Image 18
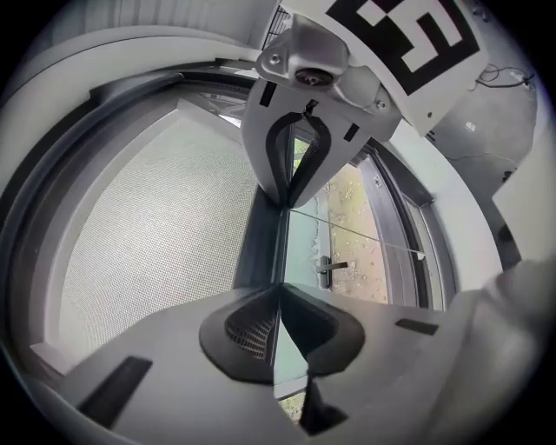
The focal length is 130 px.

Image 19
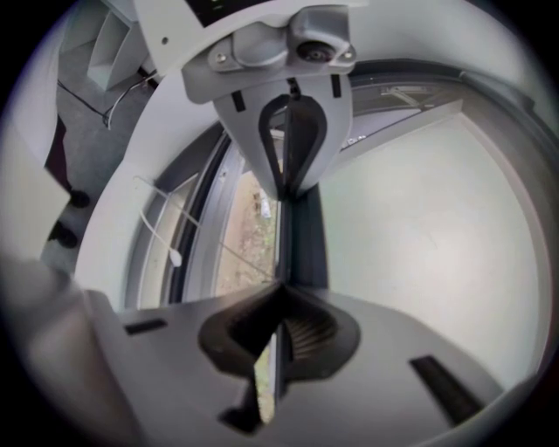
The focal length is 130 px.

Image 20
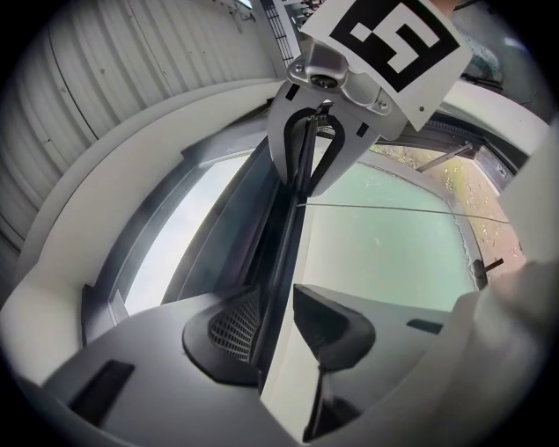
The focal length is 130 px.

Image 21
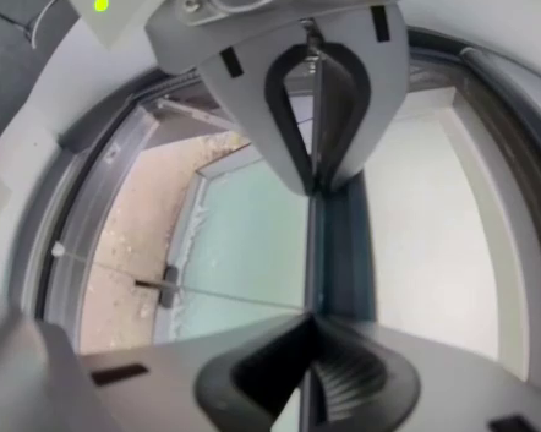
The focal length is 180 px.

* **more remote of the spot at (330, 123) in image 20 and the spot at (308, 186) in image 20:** The spot at (308, 186) in image 20
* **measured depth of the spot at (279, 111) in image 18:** 7 centimetres
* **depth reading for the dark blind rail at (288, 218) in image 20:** 13 centimetres
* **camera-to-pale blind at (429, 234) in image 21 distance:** 21 centimetres
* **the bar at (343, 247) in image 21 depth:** 12 centimetres
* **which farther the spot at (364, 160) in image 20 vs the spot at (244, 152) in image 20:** The spot at (244, 152) in image 20
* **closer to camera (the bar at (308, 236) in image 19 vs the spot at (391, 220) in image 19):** The bar at (308, 236) in image 19
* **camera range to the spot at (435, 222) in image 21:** 21 centimetres
